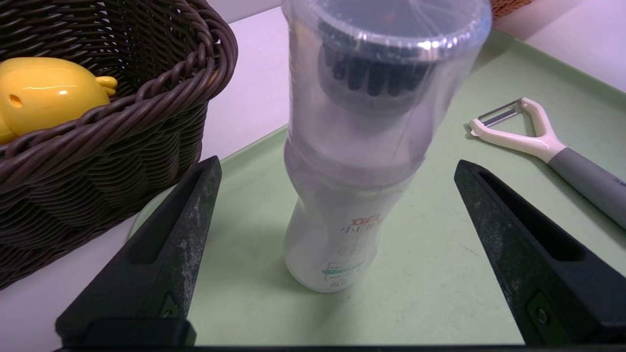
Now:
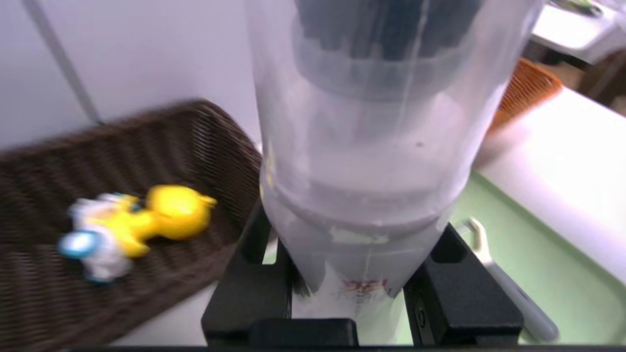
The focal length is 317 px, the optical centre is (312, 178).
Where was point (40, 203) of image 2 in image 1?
out of view
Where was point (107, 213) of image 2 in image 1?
out of view
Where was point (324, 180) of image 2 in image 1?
moved
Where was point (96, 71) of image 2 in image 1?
out of view
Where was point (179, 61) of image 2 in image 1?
out of view
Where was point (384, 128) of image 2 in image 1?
moved
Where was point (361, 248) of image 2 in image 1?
moved
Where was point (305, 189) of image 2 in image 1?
moved
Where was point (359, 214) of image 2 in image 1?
moved
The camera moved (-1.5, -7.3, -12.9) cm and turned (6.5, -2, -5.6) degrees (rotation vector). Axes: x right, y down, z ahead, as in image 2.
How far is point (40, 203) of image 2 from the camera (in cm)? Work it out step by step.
Same point in image 1: out of view, so can't triangulate
Depth by eye ≈ 29.9 cm
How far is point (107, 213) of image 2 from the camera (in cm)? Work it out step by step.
Same point in image 1: out of view, so can't triangulate
Depth by eye ≈ 29.4 cm
